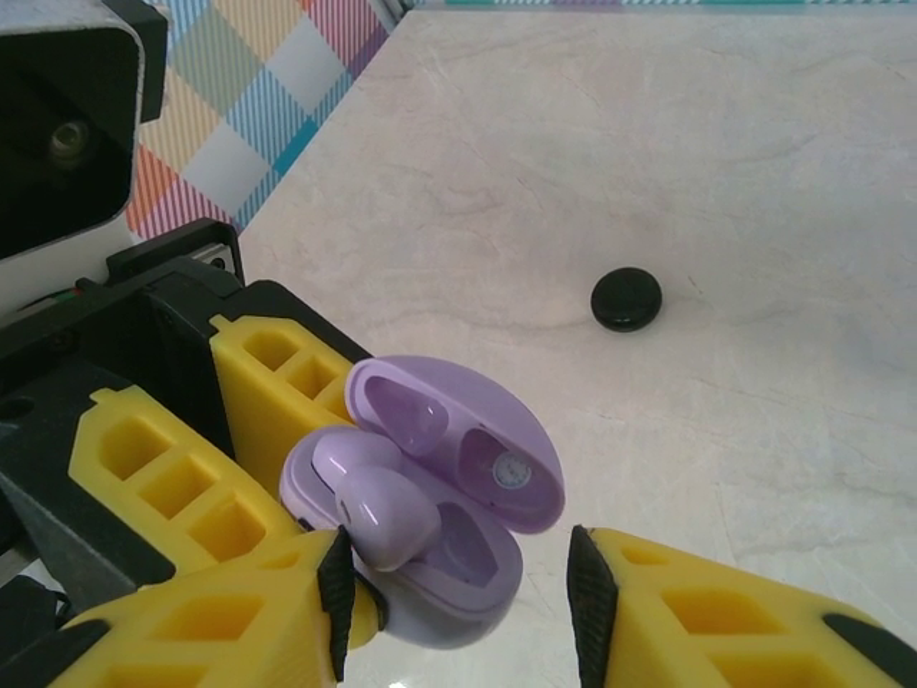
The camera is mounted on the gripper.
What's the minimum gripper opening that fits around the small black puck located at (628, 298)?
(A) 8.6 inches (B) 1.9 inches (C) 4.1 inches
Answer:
(B)
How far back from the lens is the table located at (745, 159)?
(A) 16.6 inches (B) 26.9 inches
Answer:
(A)
